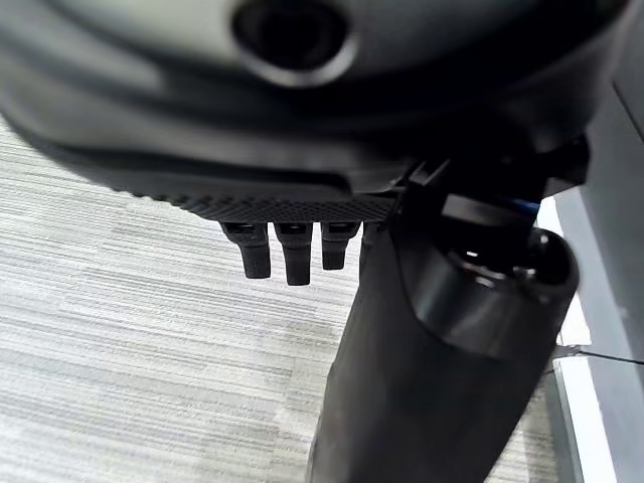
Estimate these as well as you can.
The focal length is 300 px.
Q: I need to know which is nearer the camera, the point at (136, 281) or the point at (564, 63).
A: The point at (564, 63)
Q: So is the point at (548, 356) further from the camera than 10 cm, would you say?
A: Nope
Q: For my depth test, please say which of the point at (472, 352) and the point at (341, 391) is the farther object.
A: The point at (341, 391)
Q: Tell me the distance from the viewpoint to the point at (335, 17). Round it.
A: Around 4 cm
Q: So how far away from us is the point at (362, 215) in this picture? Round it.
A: Around 9 cm
